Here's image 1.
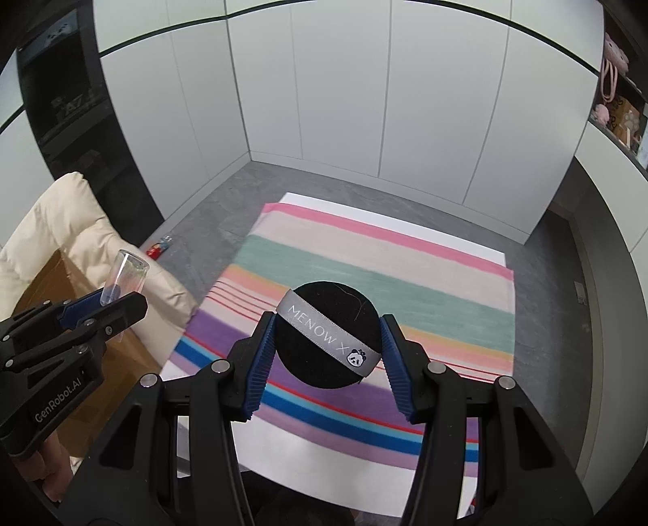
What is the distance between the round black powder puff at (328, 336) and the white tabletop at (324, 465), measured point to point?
Around 276 millimetres.
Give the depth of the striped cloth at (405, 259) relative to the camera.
455 millimetres or so.
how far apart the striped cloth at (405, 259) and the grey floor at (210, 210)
Straight line: 1155 millimetres.
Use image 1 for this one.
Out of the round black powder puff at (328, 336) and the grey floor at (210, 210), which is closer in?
The closer one is the round black powder puff.
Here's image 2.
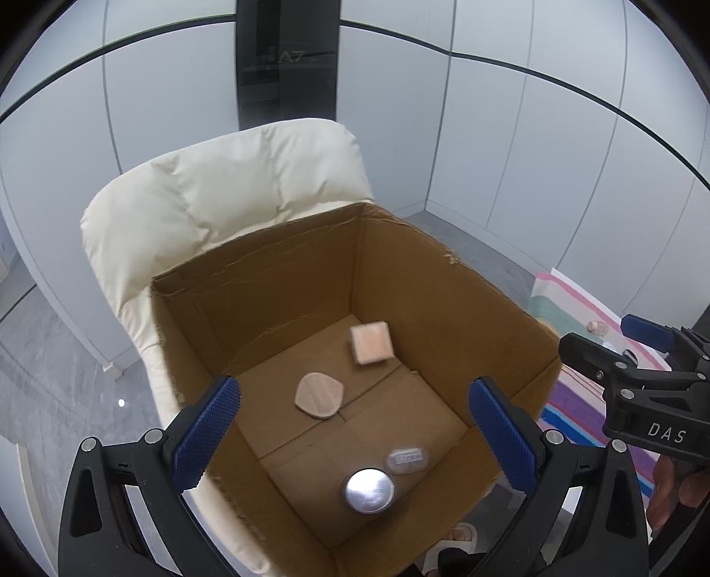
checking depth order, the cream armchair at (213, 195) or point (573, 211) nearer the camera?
That would be the cream armchair at (213, 195).
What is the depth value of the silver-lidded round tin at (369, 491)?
Around 232 millimetres.
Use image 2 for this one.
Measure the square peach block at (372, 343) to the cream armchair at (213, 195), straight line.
About 328 millimetres apart.
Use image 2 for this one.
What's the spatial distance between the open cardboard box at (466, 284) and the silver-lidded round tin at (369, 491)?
The distance is about 237 millimetres.
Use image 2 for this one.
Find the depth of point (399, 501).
Depth: 263 millimetres.
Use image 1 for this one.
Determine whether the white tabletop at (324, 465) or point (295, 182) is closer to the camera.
The white tabletop at (324, 465) sits closer.
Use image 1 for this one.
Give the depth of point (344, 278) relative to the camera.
432 millimetres from the camera.
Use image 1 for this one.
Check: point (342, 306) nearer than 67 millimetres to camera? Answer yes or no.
No
